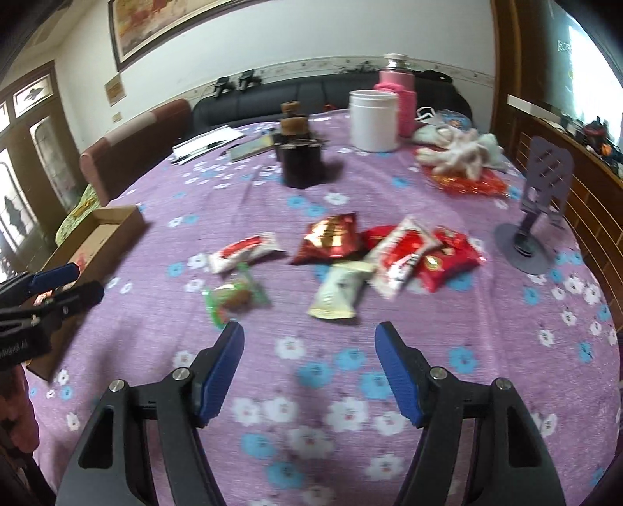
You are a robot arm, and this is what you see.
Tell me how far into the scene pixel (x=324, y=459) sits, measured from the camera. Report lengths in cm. 10.5 centimetres
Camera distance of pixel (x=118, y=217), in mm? 321 millimetres
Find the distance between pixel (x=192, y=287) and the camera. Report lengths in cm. 21.4 centimetres
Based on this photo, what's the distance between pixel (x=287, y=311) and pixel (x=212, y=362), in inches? 4.2 inches
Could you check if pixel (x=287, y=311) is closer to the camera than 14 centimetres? nope
